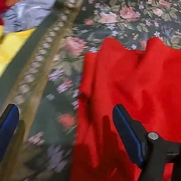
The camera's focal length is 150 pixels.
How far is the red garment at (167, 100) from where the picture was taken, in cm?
19.5 cm
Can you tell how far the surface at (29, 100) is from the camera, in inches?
6.6 in
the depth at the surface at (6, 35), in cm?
22.5 cm
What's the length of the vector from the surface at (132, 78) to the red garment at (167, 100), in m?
0.064 m
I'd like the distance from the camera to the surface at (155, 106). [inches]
7.5 in
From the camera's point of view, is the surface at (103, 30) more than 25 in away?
no
